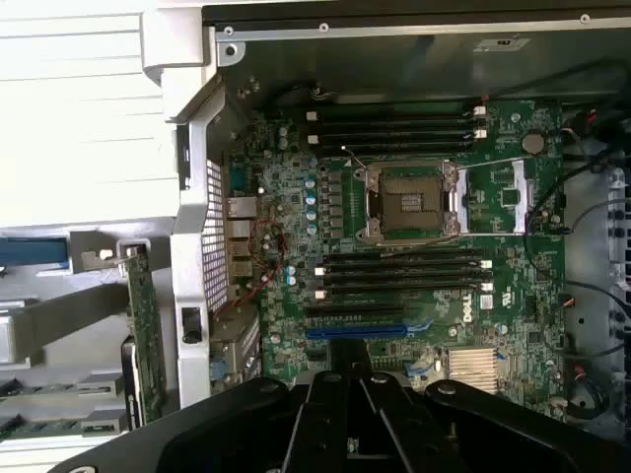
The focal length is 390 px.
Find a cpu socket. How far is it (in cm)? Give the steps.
Pixel: (412, 209)
Edge pixels: (365, 204), (457, 201)
Size in pixels = sqrt((457 - 365)**2 + (204 - 201)**2) = 92 px
True size ~ 8.4 cm
Distance = focal length * true size / size in pixels = 390 * 8.4 / 92 = 35.6 cm
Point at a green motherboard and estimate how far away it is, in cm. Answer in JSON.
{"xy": [446, 301], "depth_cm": 36.3}
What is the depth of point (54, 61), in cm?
36.8
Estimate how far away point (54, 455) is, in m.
0.360
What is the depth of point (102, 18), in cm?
36.8
